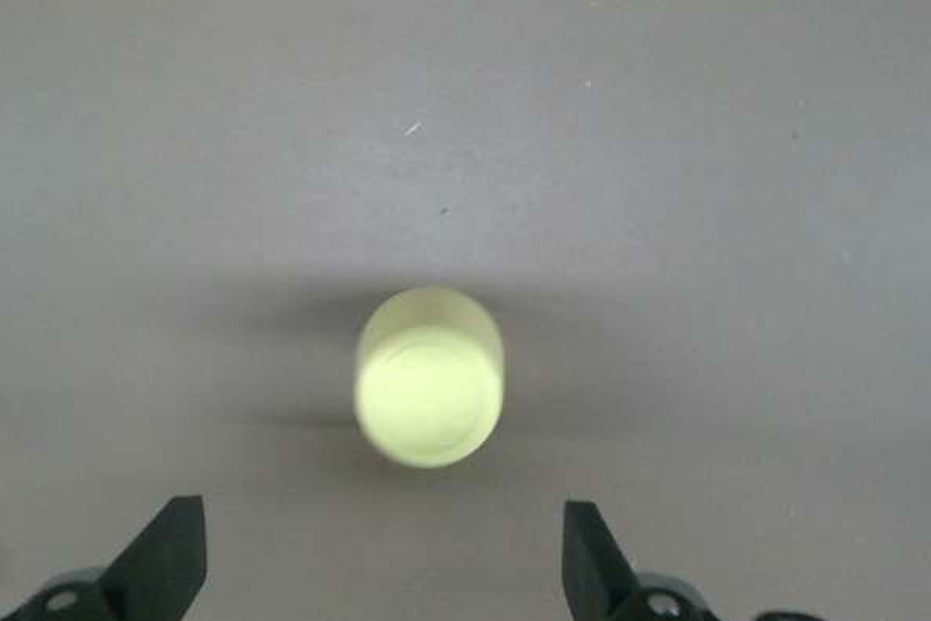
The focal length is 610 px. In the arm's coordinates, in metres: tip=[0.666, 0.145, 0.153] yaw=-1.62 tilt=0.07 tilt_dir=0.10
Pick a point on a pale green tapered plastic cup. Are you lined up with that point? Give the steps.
Pale green tapered plastic cup: pixel (429, 391)
Spot straight below the gripper: (403, 437)
Error right in the image ~ 0.010 m
Error up in the image ~ 0.018 m
Image right, in the arm's axes = (cos(yaw), sin(yaw)) = (cos(-1.62), sin(-1.62)) = (-0.049, -0.999)
Image up, in the arm's axes = (-sin(yaw), cos(yaw)) = (0.999, -0.049)
Move = error right * image right + error up * image up = 0.010 * (-0.049, -0.999) + 0.018 * (0.999, -0.049) = (0.017, -0.011) m
New position = tip + move = (0.666, 0.145) + (0.017, -0.011) = (0.683, 0.134) m
Distance to move = sqrt(0.017**2 + (-0.011)**2) = 0.02025 m
Lined up (within 0.02 m)? 0.02025 >= 0.02, so no
